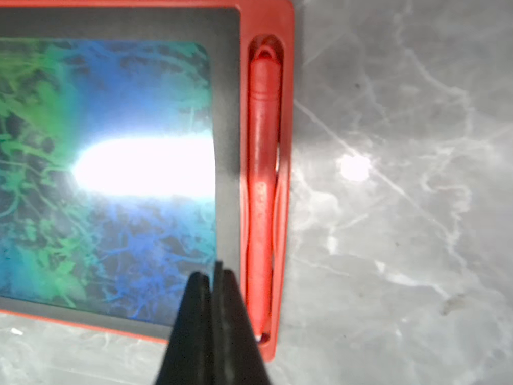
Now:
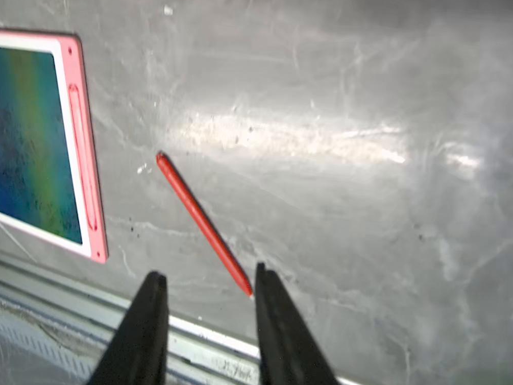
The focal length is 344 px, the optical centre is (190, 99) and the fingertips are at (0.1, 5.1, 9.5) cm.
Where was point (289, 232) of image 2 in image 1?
out of view
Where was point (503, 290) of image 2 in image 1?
out of view
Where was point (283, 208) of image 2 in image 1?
out of view
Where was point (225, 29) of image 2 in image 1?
[85, 356]
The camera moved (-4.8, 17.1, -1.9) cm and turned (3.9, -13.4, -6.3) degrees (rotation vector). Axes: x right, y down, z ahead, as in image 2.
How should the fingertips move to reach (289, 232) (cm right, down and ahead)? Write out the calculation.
In image 1: out of view, so can't triangulate
Depth ≈ 21.8 cm
Right of the camera ≈ 6.3 cm
Down from the camera ≈ 7.9 cm
From the fingertips = (right, down, depth) - fingertips = (6.3, 7.9, 21.8) - (0.1, 5.1, 9.5) = (6.2, 2.8, 12.3) cm
Between the fingers? no
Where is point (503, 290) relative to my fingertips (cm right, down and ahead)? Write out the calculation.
In image 1: out of view, so can't triangulate
Depth ≈ 17.4 cm
Right of the camera ≈ 15.9 cm
Down from the camera ≈ 9.1 cm
From the fingertips = (right, down, depth) - fingertips = (15.9, 9.1, 17.4) - (0.1, 5.1, 9.5) = (15.8, 4.0, 7.9) cm
Between the fingers? no
